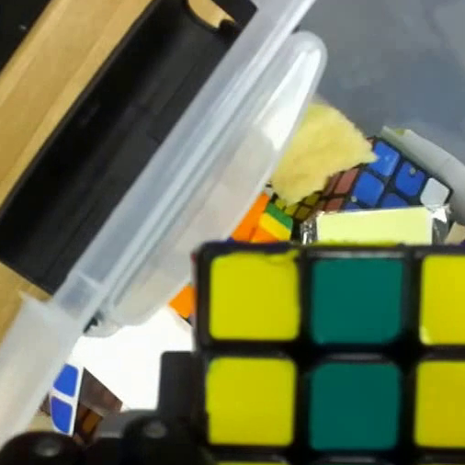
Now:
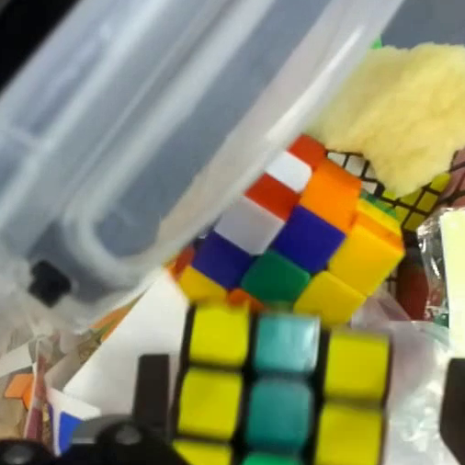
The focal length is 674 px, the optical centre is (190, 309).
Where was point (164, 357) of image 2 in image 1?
moved
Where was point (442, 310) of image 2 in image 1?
hidden
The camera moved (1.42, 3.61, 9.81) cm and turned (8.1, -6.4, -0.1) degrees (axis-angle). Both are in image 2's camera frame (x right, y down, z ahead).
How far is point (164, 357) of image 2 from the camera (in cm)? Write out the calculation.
Same point in image 1: it moved, so can't triangulate
Estimated depth ≈ 15.6 cm
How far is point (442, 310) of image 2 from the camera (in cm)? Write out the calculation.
Same point in image 1: hidden, so can't triangulate
Estimated depth ≈ 25.5 cm
